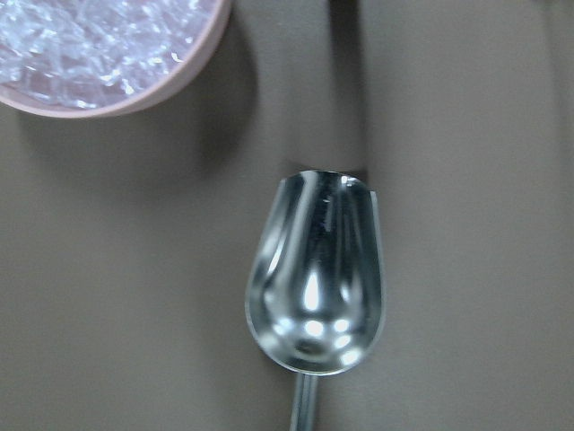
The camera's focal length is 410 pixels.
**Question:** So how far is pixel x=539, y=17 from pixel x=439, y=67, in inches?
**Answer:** 3.3 in

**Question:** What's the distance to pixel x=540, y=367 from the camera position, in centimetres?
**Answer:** 33.2 cm

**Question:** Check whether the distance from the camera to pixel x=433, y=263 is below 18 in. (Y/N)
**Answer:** Y

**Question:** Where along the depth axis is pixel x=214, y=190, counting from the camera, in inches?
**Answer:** 13.4 in

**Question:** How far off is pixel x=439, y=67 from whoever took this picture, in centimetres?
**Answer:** 32.3 cm

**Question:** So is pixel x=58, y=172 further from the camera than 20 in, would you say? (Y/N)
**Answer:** N

